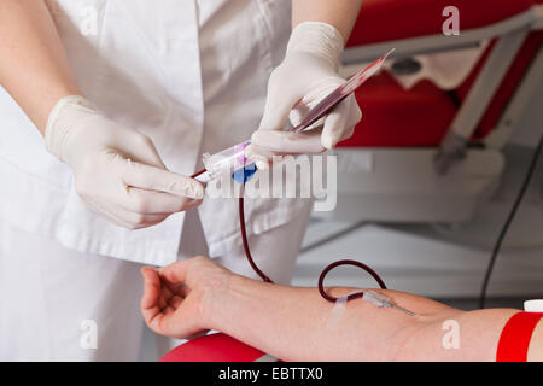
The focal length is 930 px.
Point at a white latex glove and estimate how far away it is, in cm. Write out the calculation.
Position in the image: (116, 167)
Edges: (50, 115), (179, 211)
Span in pixels = sqrt((179 - 50)^2 + (211 - 115)^2) = 161 px
True span: about 16.0 cm
Depth = focal length * true span / span in pixels = 930 * 16.0 / 161 = 92.4 cm
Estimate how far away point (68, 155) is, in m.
0.943
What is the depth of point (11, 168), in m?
1.009
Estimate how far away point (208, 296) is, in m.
0.967
